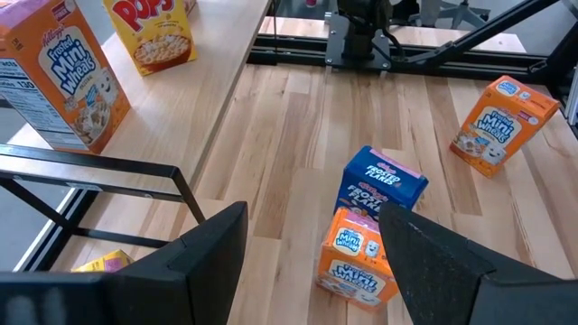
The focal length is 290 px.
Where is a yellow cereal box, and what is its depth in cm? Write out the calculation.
Location: (149, 21)
Opposite edges: (121, 38), (188, 24)
Size in the image = sqrt((188 - 121)**2 + (38 - 24)**2) = 68 px
Physical size ~ 7.3 cm
Depth = focal length * physical size / size in the image = 290 * 7.3 / 68 = 31.1 cm
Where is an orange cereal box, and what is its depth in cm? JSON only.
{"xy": [60, 89], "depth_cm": 22.6}
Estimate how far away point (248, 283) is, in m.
0.347
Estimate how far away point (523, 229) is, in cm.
38.3
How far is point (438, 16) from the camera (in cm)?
230.8
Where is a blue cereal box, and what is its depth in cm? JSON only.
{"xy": [377, 181], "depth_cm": 28.3}
